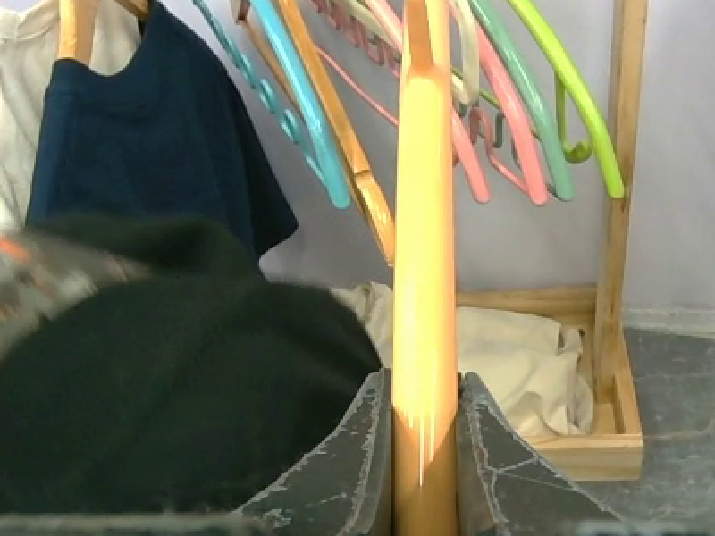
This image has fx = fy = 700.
sensor-to-point at (18, 172) distance (mm) ... 432
lens-to-point at (635, 370) distance (mm) ... 744
estimated depth of the point at (59, 347) (mm) ... 215
the point at (126, 309) depth value (mm) ... 223
the point at (392, 410) z-depth (mm) ... 122
depth reading for the point at (70, 34) (mm) ... 467
